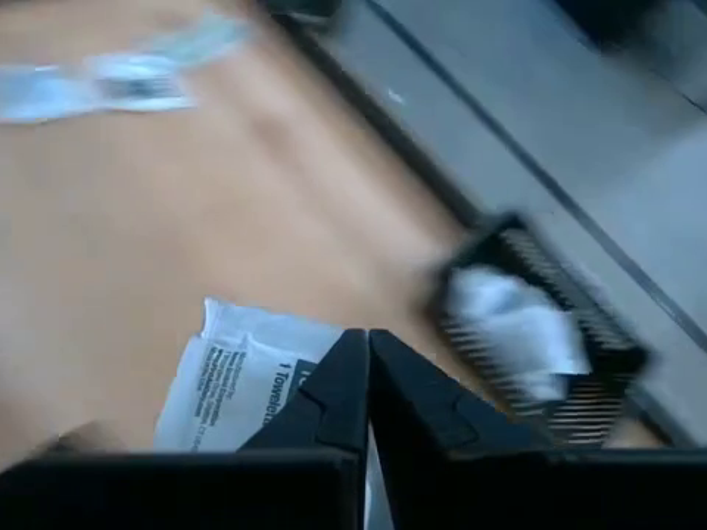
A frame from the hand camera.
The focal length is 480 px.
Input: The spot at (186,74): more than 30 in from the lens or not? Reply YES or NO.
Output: NO
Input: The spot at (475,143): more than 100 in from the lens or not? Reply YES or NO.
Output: NO
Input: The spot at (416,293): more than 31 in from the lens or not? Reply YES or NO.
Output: NO
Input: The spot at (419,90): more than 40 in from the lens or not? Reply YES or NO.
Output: YES
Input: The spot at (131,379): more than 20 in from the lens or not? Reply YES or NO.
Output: NO
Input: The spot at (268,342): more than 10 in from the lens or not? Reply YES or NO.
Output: NO
